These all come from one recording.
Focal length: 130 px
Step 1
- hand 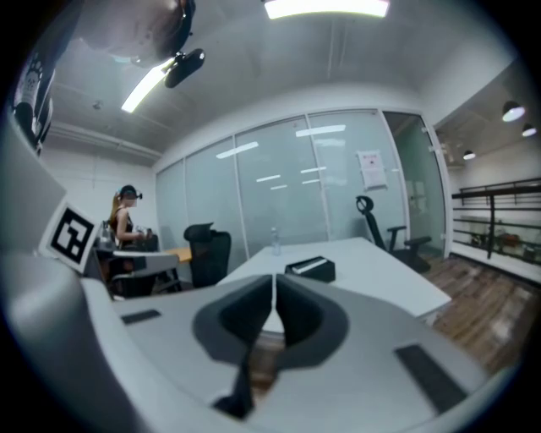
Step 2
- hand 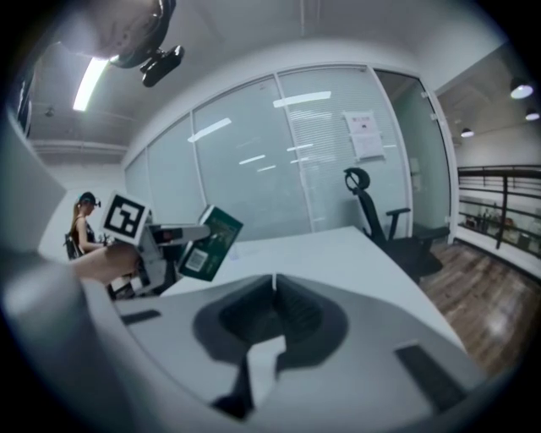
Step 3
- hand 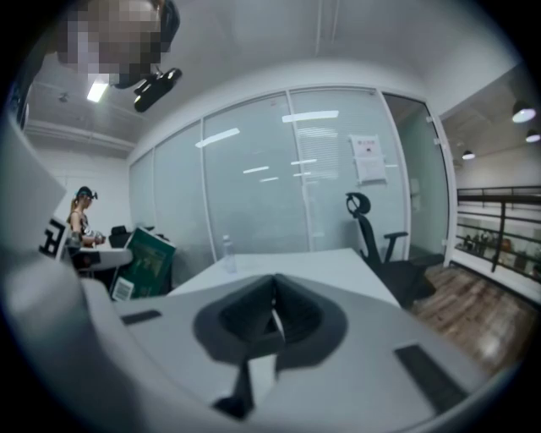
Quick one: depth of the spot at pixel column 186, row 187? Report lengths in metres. 1.4 metres.
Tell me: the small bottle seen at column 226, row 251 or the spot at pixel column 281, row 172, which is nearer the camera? The small bottle seen at column 226, row 251.
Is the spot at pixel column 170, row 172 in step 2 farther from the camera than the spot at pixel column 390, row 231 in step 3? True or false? True.
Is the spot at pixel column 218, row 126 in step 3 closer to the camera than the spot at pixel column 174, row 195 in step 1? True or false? True.
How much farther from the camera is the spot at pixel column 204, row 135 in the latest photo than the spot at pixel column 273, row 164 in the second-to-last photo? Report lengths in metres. 0.2 metres.
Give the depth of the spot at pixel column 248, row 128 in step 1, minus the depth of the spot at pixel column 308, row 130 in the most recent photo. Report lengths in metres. 0.6 metres.
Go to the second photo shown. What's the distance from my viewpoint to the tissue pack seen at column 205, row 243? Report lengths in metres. 0.2 metres.
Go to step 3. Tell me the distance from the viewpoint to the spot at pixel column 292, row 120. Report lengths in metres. 1.1 metres.
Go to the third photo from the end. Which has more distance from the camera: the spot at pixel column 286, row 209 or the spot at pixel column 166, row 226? The spot at pixel column 166, row 226.
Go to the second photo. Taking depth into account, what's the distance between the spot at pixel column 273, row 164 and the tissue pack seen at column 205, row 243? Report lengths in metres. 1.1 metres.
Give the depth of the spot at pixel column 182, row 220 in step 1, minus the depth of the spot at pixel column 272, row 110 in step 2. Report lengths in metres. 1.0 metres.
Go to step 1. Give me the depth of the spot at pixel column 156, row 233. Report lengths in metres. 2.3 metres.
